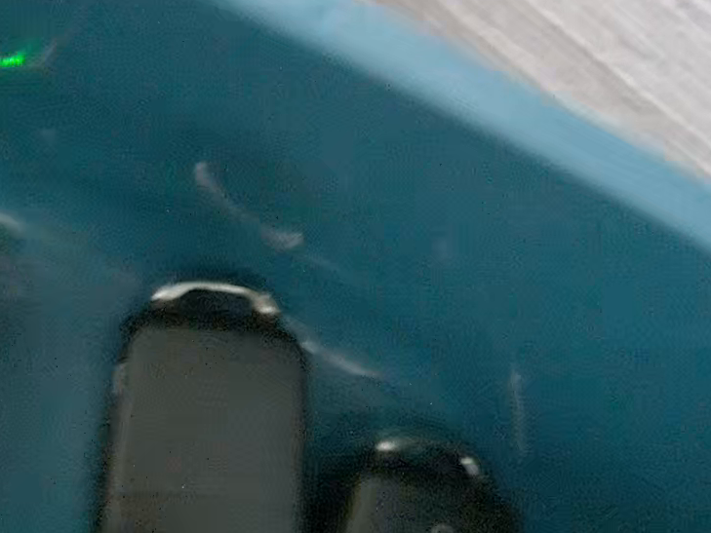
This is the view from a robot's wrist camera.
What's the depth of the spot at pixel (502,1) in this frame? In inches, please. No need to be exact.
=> 6 in
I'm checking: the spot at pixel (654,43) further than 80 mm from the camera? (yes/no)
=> yes
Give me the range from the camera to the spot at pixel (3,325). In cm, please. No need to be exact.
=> 9 cm
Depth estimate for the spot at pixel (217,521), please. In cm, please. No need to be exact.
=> 9 cm
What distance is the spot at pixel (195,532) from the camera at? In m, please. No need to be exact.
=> 0.09 m
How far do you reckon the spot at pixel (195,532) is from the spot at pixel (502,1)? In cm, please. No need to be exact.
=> 12 cm
